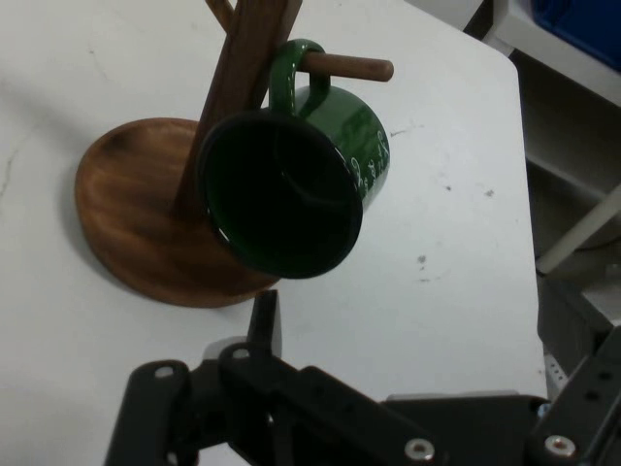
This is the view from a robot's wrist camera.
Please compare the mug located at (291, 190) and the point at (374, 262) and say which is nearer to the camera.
The mug located at (291, 190).
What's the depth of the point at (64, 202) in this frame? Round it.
Roughly 36 cm.
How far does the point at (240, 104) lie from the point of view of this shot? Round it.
Roughly 29 cm.
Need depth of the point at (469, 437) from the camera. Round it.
Roughly 11 cm.
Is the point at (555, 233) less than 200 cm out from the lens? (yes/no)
Yes.
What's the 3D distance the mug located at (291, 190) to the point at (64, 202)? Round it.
Roughly 14 cm.
